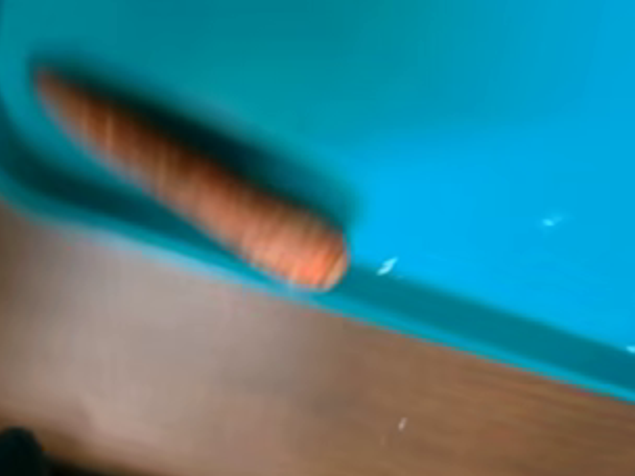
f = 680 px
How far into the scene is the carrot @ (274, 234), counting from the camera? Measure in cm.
Roughly 23.0 cm
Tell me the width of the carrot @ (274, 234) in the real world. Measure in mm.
Roughly 21 mm
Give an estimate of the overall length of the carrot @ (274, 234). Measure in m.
Roughly 0.112 m
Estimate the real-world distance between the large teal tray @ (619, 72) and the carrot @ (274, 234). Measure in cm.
Roughly 12.8 cm
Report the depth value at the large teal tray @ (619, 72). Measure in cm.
Roughly 22.8 cm
